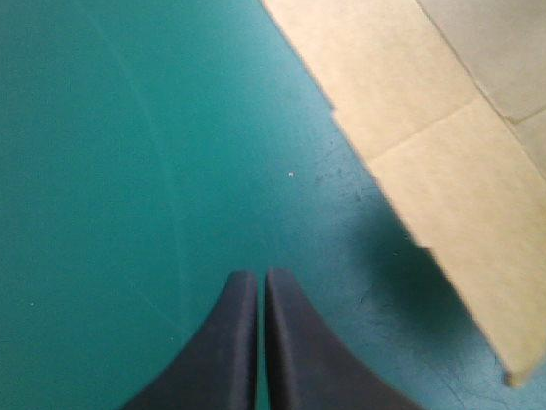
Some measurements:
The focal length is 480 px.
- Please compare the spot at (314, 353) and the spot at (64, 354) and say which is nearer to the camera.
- The spot at (314, 353).
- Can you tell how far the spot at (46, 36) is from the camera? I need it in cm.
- ~50.2 centimeters.
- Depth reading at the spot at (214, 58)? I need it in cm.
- ~44.7 centimeters.
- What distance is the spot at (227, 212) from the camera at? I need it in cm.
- ~39.6 centimeters.
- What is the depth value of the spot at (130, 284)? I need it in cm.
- ~39.5 centimeters.
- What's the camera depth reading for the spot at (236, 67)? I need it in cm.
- ~43.9 centimeters.
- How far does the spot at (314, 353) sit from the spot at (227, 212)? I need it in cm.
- ~31.8 centimeters.
